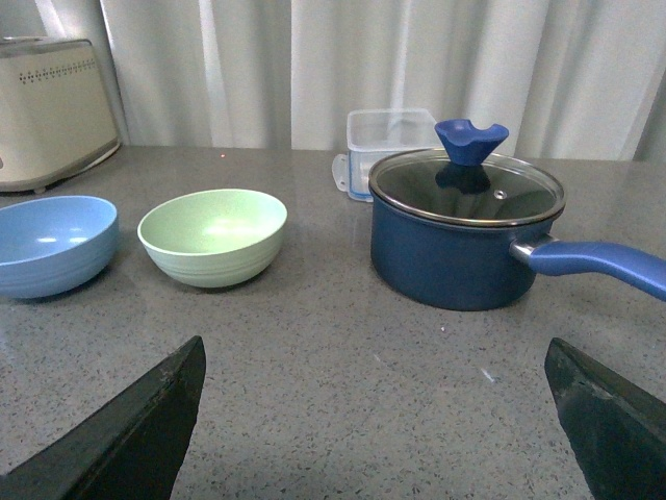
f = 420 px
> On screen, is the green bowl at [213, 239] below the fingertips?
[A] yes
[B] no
[B] no
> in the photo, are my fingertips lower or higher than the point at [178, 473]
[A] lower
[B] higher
[B] higher
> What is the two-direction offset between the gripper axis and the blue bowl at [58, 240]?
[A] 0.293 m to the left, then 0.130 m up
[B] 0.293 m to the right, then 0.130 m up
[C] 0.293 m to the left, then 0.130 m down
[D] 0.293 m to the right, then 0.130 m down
[C] 0.293 m to the left, then 0.130 m down
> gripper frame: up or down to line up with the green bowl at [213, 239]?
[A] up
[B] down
[B] down
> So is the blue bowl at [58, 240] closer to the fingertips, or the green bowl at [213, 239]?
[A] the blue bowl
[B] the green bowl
[B] the green bowl
